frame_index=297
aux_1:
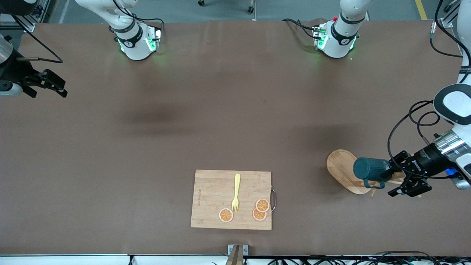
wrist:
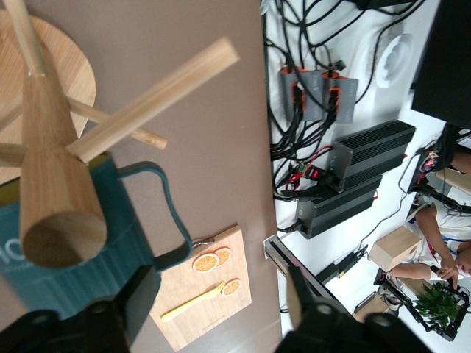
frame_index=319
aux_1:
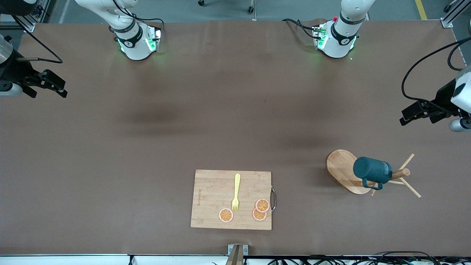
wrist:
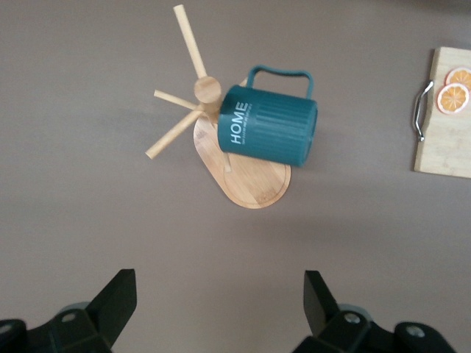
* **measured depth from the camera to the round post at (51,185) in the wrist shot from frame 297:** 9 cm
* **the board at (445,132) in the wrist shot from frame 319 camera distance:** 55 cm
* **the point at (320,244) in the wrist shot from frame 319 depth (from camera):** 57 cm
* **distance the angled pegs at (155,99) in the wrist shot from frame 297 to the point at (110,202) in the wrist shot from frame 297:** 7 cm
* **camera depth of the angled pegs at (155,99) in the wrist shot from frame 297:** 11 cm
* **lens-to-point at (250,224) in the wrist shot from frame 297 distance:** 64 cm
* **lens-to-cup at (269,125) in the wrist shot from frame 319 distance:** 30 cm
